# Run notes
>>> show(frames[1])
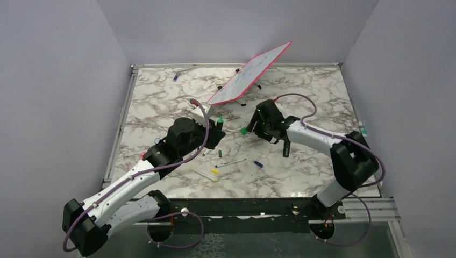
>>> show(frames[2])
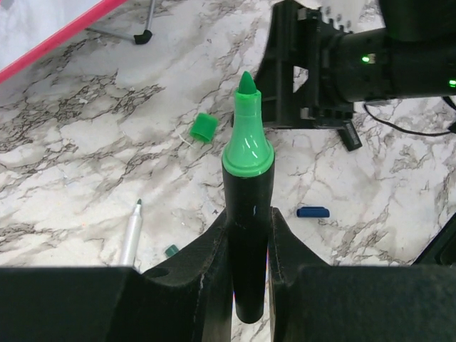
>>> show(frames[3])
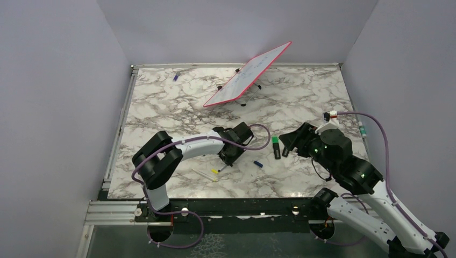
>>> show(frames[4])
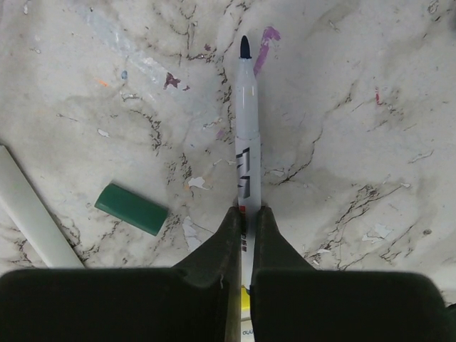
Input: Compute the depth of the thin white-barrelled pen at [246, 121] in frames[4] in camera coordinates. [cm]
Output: 11.8 centimeters.
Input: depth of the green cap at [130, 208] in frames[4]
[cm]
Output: 14.1 centimeters.
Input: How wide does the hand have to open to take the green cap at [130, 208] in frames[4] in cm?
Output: 1.4 centimeters.
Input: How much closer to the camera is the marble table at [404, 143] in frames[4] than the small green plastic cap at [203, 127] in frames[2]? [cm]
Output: 24.1 centimeters.
